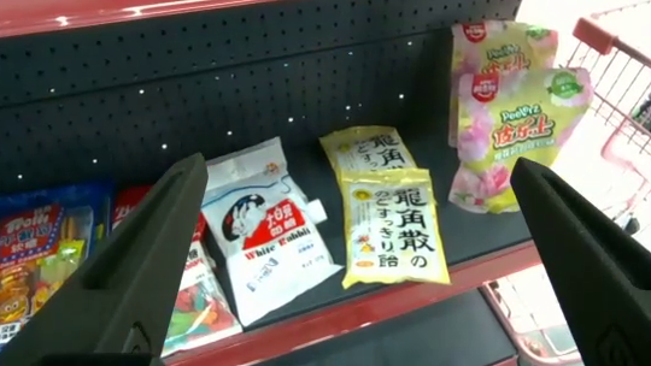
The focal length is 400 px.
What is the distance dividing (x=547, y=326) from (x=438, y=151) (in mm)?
477

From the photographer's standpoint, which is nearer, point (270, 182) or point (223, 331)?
point (223, 331)

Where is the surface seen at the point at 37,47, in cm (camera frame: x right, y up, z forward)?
(-32.2, 15.2, 45.1)

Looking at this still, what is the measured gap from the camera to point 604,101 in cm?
54.9

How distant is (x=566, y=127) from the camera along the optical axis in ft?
1.643

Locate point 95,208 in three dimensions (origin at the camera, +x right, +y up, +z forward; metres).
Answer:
(-0.312, -0.036, 0.544)

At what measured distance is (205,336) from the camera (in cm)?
44.5

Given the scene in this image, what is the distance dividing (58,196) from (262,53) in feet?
1.113

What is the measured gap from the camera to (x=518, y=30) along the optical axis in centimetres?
58.7

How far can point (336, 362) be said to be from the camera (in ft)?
2.608

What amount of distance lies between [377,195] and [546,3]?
0.445 meters

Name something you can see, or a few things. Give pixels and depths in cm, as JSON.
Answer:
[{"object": "pink-green pouch", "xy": [504, 120], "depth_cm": 48.8}, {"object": "yellow lozenge bag", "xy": [391, 223], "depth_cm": 52.9}, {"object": "white candy bag", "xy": [263, 223], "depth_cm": 50.7}]

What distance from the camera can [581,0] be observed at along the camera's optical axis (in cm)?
65.5

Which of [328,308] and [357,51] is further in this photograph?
[357,51]

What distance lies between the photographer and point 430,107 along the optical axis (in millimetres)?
698

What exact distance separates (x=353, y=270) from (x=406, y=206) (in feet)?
0.416

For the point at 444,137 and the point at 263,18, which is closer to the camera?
the point at 263,18

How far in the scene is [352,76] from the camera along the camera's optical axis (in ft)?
2.000
